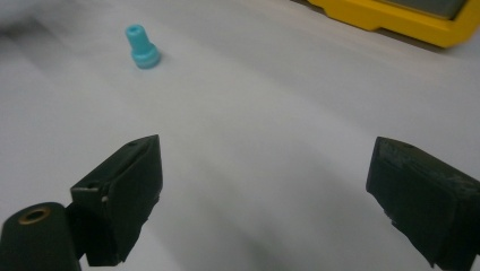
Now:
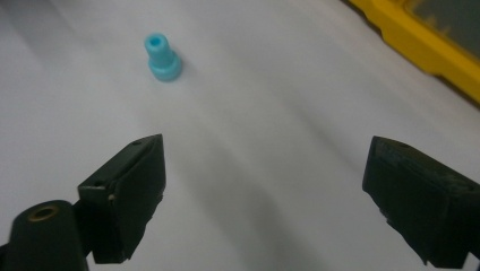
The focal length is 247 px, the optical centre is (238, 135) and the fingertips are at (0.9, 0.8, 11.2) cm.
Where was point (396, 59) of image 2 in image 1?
[341, 26]
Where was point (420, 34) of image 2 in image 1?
out of view
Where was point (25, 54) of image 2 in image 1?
[27, 70]
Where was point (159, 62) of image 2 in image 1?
[139, 49]
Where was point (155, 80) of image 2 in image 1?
[137, 69]
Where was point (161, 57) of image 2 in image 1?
[141, 45]
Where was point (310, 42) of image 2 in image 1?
[267, 26]
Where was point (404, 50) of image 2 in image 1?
[345, 17]
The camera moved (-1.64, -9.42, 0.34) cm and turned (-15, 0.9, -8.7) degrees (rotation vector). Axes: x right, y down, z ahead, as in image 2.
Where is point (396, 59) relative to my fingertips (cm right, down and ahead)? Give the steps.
In image 1: (341, 26)
Lens distortion: small
Corrected for the turn = (341, 26) rotated by (15, -0.9, 8.7) degrees = (376, -41)
Disparity in y = -41 - 59 = -100 px
Pixels from centre = -41 - 135 = -176 px
Depth = (focal length × move down - pixels from centre × move ahead) / disparity = (247 × (-9.42) - (-176) × 0.34) / (-100) = (-2326.74 - (-59.84)) / (-100) = -2266.9 / (-100) = 22.7 cm
Right of the camera ≈ 14.7 cm
Down from the camera ≈ -7.2 cm
From the fingertips = (right, down, depth) - fingertips = (14.7, -7.2, 22.7) - (0.9, 0.8, 11.2) = (13.8, -8.0, 11.5) cm
Is that point where the fingertips would close? no
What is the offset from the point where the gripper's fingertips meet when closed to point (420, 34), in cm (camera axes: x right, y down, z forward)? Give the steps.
In image 1: out of view, so can't triangulate
Estimated depth ≈ 20.4 cm
Right of the camera ≈ 15.2 cm
Down from the camera ≈ -8.5 cm
From the fingertips = (right, down, depth) - fingertips = (15.2, -8.5, 20.4) - (0.9, 0.8, 11.2) = (14.3, -9.3, 9.2) cm
Is that point where the fingertips would close? no
